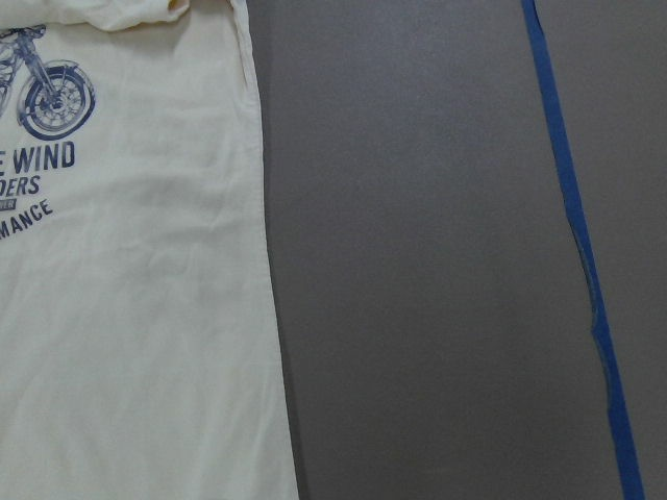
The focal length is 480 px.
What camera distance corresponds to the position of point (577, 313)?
0.257m

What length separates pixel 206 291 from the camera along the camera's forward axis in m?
0.272

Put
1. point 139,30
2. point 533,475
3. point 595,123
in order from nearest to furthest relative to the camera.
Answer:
point 533,475 → point 595,123 → point 139,30

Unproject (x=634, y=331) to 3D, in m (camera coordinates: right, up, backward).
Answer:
(0.158, -0.044, -0.253)

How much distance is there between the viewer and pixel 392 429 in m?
0.248

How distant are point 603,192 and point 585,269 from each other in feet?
0.155

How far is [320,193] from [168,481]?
0.573 ft

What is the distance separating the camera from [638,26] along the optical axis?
0.978ft

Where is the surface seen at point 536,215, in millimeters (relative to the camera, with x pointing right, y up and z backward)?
(114, 19, -272)

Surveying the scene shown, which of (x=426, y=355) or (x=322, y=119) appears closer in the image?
(x=426, y=355)

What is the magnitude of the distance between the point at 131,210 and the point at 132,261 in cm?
3.2

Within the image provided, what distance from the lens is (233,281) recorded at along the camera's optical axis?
27.2 cm

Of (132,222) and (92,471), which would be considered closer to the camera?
(92,471)

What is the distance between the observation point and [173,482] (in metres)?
0.247

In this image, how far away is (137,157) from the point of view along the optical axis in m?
0.296

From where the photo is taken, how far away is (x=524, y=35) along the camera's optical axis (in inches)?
11.86

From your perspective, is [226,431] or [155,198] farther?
[155,198]

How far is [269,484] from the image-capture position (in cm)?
24.4

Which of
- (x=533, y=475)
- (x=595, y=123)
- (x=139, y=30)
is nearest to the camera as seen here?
(x=533, y=475)

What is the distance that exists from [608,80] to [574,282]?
0.128 m

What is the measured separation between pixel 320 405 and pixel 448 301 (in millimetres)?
88

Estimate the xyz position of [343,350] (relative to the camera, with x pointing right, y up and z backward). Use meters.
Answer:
(0.005, -0.055, -0.260)

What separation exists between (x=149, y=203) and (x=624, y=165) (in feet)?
0.912
